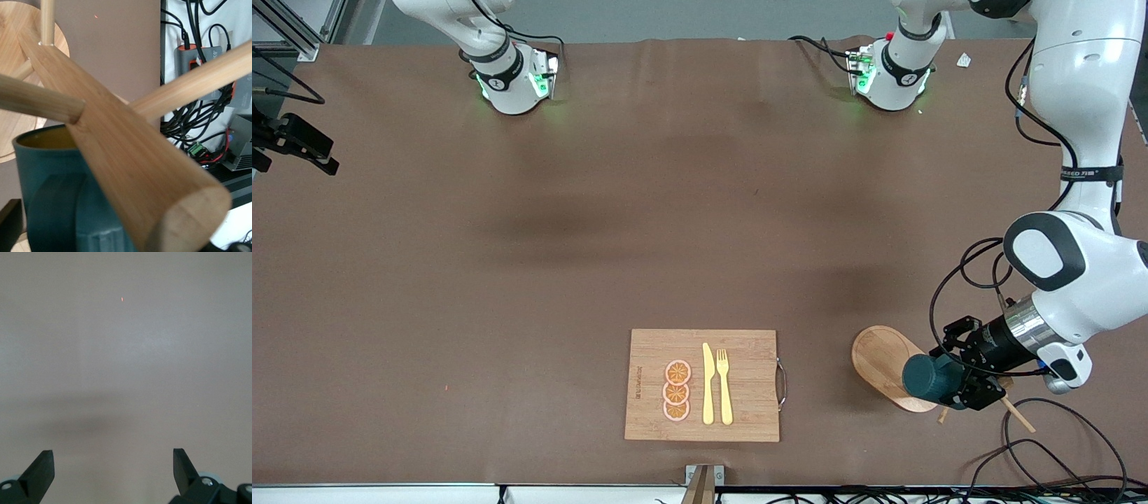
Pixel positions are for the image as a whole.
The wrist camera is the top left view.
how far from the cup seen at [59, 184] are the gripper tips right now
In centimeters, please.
8.0
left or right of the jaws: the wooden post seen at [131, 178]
right
